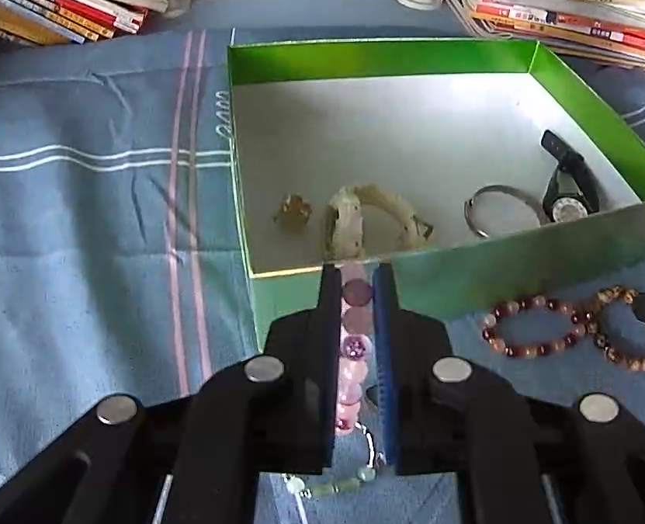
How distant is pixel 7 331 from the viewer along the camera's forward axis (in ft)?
0.81

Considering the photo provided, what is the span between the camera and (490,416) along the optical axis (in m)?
0.07

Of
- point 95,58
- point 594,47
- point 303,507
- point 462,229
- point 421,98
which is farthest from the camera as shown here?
point 594,47

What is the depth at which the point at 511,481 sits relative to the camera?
0.06m

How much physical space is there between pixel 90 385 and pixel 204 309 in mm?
81

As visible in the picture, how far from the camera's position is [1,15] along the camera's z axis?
0.39m

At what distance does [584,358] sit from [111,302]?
0.932 feet

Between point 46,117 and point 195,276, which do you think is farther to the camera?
point 46,117

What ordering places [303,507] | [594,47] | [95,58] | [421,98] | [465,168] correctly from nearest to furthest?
[303,507] → [465,168] → [421,98] → [95,58] → [594,47]

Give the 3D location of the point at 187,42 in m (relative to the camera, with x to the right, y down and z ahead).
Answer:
(-0.142, -0.218, 0.437)

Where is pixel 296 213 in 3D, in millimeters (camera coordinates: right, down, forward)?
(-16, -31, 302)

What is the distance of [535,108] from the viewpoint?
0.39 meters

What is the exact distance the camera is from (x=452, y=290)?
0.808 ft

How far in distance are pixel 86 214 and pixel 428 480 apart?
0.881 ft

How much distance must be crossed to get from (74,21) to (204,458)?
51.5 centimetres

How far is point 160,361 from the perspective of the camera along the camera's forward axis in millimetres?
248

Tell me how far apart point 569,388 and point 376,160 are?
215 millimetres

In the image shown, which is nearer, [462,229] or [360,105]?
[462,229]

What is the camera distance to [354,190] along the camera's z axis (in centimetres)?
28.9

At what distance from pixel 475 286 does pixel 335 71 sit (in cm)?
20.3

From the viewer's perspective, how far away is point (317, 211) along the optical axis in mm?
319

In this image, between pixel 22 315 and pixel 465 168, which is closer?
pixel 22 315

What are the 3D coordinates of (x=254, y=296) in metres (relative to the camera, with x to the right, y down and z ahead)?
(-0.030, 0.016, 0.210)
